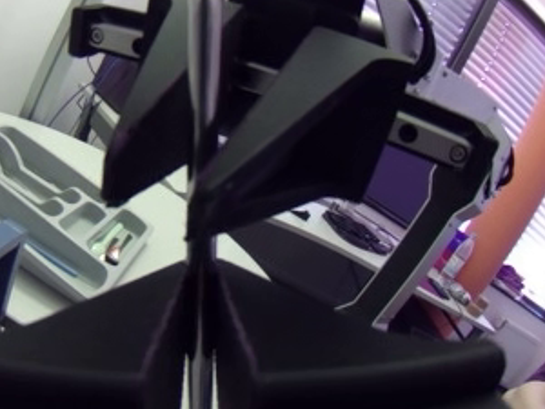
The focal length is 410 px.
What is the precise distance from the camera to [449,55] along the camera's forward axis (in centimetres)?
246.0

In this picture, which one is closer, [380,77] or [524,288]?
[380,77]

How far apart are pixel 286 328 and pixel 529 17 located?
3.307 m

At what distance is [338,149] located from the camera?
12.0 cm

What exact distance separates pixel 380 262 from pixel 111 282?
1.295 m

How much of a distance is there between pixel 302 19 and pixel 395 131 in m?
0.048

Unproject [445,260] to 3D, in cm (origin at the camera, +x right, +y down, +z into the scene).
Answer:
(94.7, 31.1, 208.5)

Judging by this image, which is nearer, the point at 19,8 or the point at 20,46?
the point at 19,8

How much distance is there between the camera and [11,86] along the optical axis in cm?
108.5

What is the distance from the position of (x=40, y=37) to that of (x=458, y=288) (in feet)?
6.681

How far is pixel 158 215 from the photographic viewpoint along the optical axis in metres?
0.856

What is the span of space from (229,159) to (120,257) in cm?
60.4

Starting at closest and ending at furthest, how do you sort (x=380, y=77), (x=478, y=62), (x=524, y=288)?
(x=380, y=77), (x=478, y=62), (x=524, y=288)

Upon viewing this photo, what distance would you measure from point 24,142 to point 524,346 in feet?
12.552

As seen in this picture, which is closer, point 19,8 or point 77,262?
point 77,262

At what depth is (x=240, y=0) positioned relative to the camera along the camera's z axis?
13.2 centimetres

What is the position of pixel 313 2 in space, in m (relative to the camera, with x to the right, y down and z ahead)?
(0.016, -0.070, 0.132)

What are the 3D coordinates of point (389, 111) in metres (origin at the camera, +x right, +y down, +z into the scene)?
(0.034, -0.026, 0.113)

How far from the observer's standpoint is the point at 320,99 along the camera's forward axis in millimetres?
91

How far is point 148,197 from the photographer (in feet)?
2.984

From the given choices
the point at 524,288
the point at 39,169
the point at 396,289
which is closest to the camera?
the point at 396,289

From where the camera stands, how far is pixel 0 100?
3.499ft

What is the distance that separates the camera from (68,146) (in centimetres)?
88.1
